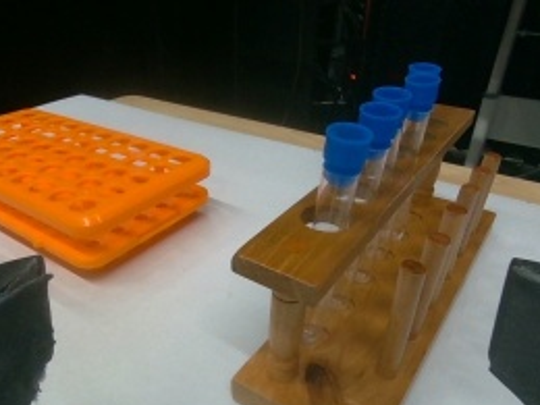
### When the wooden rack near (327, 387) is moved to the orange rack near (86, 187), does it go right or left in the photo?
left

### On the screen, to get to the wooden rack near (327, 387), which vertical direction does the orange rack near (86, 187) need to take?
down

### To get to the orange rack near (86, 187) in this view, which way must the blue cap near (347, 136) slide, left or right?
left

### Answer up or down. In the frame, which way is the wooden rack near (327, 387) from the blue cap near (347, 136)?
down

